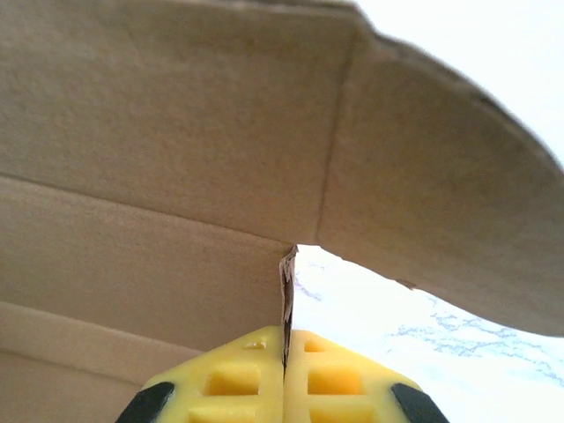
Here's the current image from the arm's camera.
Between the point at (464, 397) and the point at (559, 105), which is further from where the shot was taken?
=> The point at (559, 105)
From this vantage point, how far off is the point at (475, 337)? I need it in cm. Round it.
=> 29 centimetres
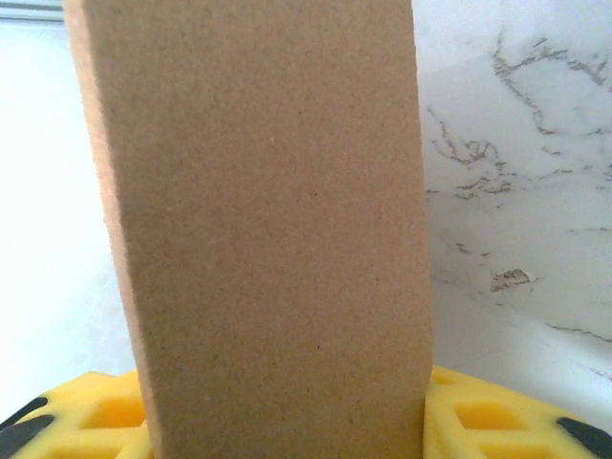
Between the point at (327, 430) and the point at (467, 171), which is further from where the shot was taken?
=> The point at (467, 171)
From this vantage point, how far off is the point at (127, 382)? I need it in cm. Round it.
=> 8 centimetres
